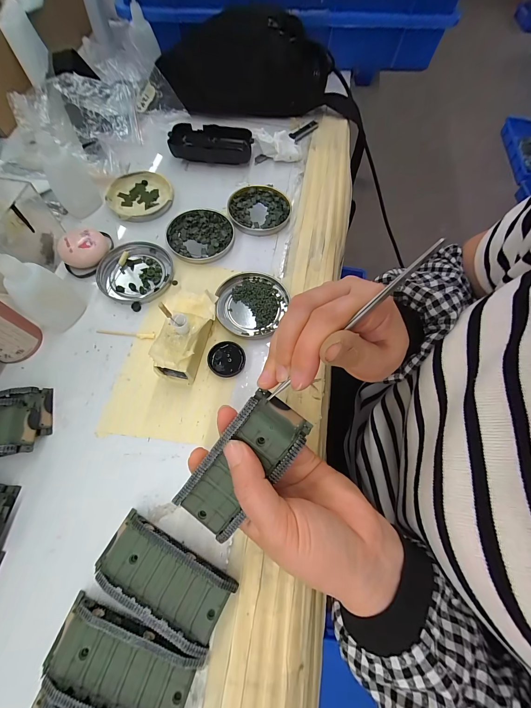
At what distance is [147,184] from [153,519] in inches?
15.34

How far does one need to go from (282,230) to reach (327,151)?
0.17 metres

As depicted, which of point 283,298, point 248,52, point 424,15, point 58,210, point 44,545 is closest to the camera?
point 44,545

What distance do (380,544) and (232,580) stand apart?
0.358ft

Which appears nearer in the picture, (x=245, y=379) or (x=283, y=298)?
(x=245, y=379)

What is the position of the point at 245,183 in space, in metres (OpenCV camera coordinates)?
(-0.028, -0.233, 0.381)

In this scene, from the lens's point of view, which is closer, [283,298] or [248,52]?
[283,298]

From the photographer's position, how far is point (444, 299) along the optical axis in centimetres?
21.3

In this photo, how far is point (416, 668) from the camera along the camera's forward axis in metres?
0.15

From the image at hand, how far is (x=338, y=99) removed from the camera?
0.45 metres

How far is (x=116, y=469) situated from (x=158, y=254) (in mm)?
232

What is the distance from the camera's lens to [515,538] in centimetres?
14.3

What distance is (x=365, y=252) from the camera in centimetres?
144.2

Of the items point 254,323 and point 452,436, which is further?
point 254,323

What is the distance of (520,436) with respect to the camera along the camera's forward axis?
15.9 centimetres

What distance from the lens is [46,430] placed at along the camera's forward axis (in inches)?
9.53

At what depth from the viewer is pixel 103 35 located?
52.2 cm

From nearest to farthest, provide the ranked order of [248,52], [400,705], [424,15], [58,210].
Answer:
[400,705] < [58,210] < [248,52] < [424,15]

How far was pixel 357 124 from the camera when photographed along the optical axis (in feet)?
1.51

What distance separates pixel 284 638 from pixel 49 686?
14.9cm

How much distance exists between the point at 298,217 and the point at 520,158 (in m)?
2.27

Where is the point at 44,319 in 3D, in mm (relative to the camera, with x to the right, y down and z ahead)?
(-207, -32, 261)

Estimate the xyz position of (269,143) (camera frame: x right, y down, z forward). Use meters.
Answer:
(0.005, -0.290, 0.383)
